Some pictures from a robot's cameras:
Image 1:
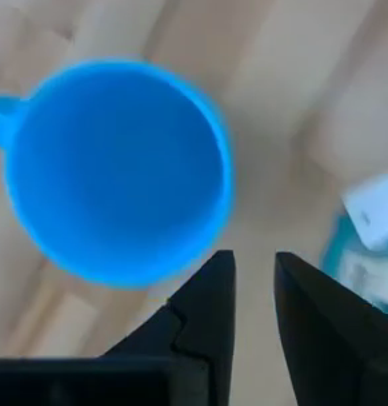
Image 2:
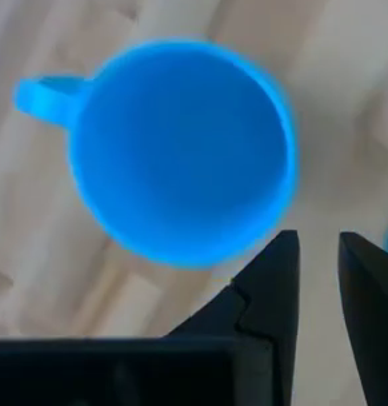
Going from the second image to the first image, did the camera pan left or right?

right

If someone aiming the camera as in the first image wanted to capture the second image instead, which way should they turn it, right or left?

left

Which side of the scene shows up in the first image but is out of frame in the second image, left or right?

right

